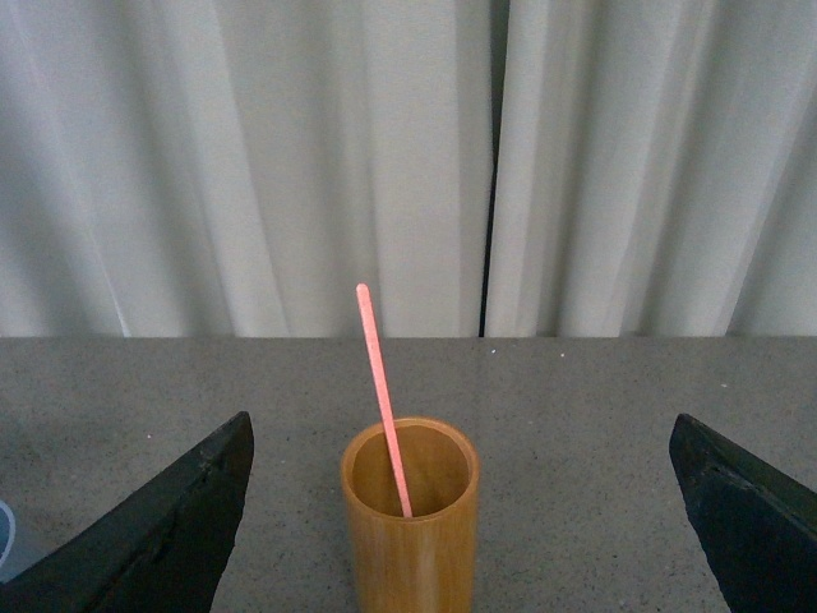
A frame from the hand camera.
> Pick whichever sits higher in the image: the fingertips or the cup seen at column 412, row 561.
the fingertips
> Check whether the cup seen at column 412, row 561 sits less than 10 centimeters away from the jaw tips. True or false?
false
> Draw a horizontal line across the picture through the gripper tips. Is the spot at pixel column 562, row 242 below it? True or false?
false
